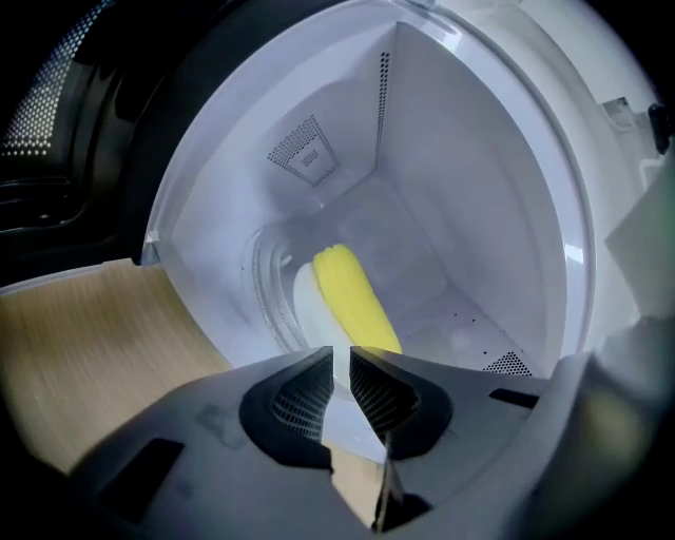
Does pixel [355, 228] fall at a range of less than 40 cm from the camera?
[a] No
[b] Yes
Answer: [b]
What's the range from the camera to pixel [419, 245]?
[a] 7.9 cm
[b] 14.7 cm
[c] 27.5 cm
Answer: [c]
Which of pixel [445, 276] and pixel [326, 169] is at the greater distance from the camera?
[a] pixel [445, 276]
[b] pixel [326, 169]
Answer: [a]
From the camera, how far is pixel [398, 210]?
[a] 40.6 cm
[b] 26.8 cm
[c] 17.7 cm
Answer: [b]
